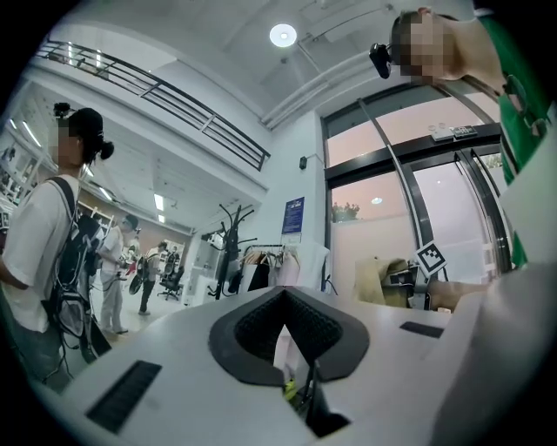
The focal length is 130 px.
**Given the spot at pixel x=341, y=157 and the spot at pixel x=369, y=241, return the one closer to the camera.
A) the spot at pixel x=341, y=157 B) the spot at pixel x=369, y=241**
B

**What is the depth value of the spot at pixel x=286, y=193?
A) 393 cm B) 185 cm**
B

**What's nearer the camera in this picture, the spot at pixel x=352, y=109 or the spot at pixel x=200, y=296?
A) the spot at pixel x=352, y=109 B) the spot at pixel x=200, y=296**
B

**From the camera's viewpoint, is the spot at pixel x=390, y=161 closer in than the spot at pixel x=278, y=166?
A) No B) Yes**
B

**How far is the spot at pixel x=390, y=161 located from the spot at pixel x=341, y=157?
A) 77 cm B) 157 cm**
A

